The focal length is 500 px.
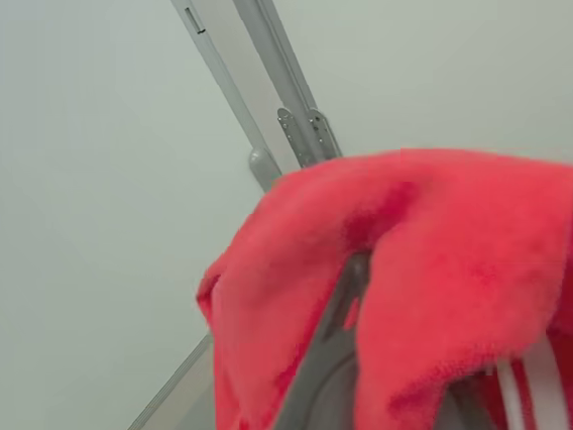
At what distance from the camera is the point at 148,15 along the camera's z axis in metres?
0.63

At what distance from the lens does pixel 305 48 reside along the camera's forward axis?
745 mm

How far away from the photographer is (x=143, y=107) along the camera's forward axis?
2.071 ft

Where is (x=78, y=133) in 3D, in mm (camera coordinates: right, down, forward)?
(-229, -90, 593)

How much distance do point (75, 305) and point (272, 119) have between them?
377mm

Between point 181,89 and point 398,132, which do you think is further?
point 398,132

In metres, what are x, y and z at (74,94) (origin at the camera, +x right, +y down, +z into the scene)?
(-0.230, -0.132, 0.587)

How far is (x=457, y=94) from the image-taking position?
65.9cm

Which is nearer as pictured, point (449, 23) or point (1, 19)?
point (1, 19)

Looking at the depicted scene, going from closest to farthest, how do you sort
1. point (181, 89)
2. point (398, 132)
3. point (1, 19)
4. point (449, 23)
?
1. point (1, 19)
2. point (449, 23)
3. point (181, 89)
4. point (398, 132)

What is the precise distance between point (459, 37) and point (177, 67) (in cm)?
35.8

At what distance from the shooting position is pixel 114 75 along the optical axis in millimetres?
610

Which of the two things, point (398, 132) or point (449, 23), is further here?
point (398, 132)

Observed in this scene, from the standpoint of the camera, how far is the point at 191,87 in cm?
67.0

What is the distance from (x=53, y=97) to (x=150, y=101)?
10.5 centimetres

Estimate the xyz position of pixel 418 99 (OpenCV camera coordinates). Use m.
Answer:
(0.192, -0.170, 0.705)

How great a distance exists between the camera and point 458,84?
64.8 cm

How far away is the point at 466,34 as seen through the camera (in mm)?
598

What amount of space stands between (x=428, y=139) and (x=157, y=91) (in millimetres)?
383

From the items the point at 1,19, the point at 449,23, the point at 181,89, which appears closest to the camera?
the point at 1,19

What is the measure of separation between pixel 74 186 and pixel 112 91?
0.12m

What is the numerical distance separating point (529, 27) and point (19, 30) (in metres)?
0.55

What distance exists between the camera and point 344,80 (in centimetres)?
74.8
